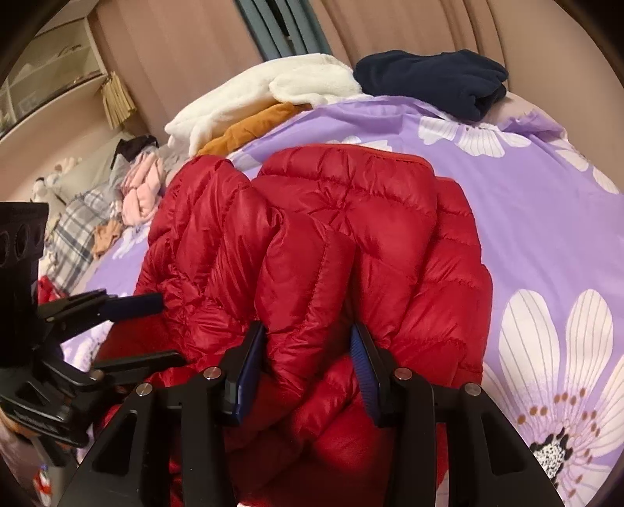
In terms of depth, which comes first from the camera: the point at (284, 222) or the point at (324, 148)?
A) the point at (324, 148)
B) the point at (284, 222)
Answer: B)
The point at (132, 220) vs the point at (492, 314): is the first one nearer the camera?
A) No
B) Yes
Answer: A)
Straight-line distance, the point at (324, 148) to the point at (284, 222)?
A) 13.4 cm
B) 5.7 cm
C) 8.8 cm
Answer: C)
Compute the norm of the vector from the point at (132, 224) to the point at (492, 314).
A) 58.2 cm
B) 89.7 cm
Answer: B)
